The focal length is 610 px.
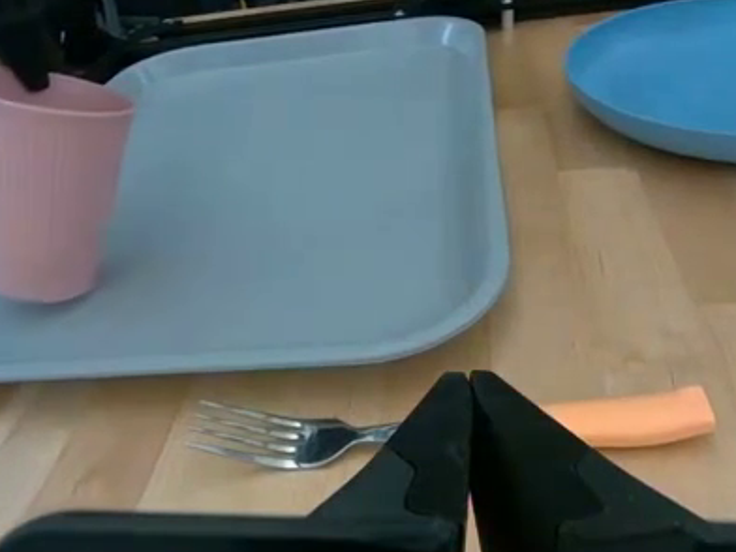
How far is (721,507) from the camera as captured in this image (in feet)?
0.641

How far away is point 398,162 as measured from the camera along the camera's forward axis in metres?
0.415

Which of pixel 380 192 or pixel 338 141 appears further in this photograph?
pixel 338 141

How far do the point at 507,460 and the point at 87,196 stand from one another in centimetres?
30.1

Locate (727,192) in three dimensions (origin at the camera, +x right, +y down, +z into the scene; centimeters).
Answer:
(20.0, -4.7, 32.5)

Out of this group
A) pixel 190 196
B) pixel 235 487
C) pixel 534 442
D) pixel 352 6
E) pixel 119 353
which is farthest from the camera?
pixel 352 6

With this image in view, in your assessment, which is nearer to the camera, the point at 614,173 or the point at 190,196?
the point at 614,173

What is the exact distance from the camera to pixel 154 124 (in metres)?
0.540

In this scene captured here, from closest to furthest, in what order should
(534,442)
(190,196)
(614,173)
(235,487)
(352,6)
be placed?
(534,442)
(235,487)
(614,173)
(190,196)
(352,6)

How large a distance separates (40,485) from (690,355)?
10.97 inches

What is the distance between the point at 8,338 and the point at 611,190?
0.348 metres

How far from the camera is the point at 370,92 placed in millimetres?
510

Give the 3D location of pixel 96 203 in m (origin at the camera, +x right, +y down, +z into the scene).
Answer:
(-0.142, -0.038, 0.330)

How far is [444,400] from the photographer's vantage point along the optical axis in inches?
3.56

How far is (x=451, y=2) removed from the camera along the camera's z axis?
584 mm

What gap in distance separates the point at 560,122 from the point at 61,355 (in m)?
0.342

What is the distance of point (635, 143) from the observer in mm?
383

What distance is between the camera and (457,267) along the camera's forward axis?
1.042 ft

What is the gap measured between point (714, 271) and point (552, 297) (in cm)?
7.9

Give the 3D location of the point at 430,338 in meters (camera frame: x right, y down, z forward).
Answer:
(0.027, 0.026, 0.252)

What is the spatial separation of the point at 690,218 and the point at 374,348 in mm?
190

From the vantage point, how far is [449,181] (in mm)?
383
